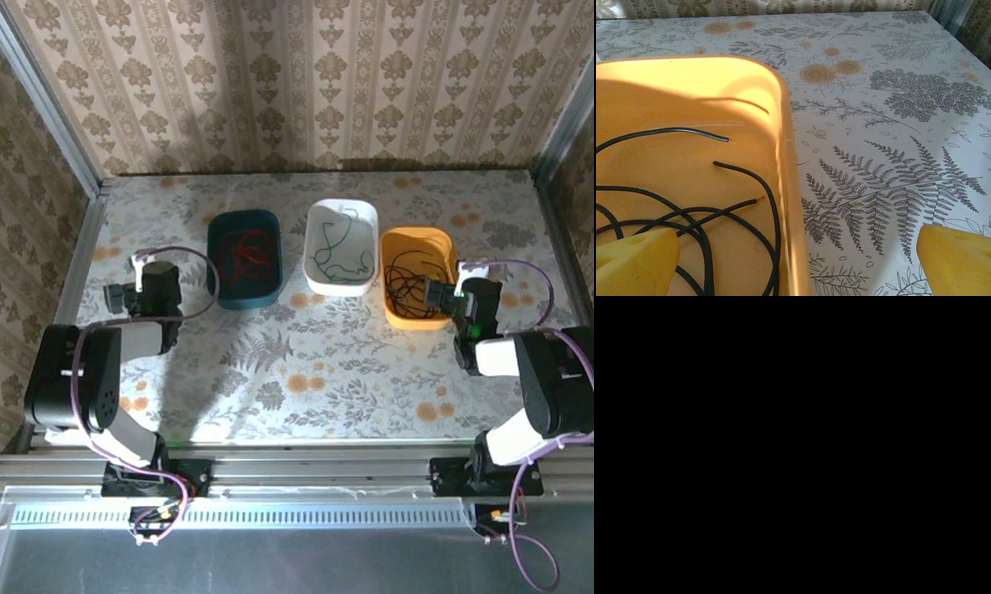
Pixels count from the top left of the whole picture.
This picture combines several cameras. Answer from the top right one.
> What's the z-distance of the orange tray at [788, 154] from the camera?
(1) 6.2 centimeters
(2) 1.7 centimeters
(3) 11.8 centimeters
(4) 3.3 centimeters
3
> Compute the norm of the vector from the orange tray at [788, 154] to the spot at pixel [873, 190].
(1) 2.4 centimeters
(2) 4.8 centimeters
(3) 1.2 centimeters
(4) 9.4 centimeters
4
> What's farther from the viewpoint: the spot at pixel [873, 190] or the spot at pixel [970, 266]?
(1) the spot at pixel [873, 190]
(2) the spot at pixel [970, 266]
1
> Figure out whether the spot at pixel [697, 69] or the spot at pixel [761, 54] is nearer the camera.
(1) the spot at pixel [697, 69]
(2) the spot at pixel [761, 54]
1
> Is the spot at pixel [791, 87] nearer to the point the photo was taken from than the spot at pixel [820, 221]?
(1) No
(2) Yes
1
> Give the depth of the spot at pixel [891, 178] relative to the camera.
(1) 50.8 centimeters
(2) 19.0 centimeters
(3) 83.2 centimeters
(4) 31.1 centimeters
2
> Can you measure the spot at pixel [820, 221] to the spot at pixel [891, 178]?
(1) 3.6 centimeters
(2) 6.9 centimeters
2
